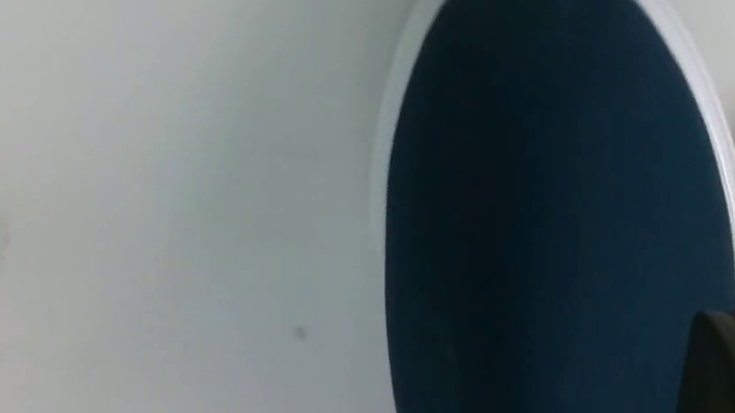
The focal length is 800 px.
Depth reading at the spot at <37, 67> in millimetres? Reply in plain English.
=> The depth of the spot at <37, 67> is 238 mm.
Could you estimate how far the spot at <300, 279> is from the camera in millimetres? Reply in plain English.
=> The spot at <300, 279> sits 238 mm from the camera.
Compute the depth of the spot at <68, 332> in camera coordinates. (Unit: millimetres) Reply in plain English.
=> The spot at <68, 332> lies at roughly 244 mm from the camera.
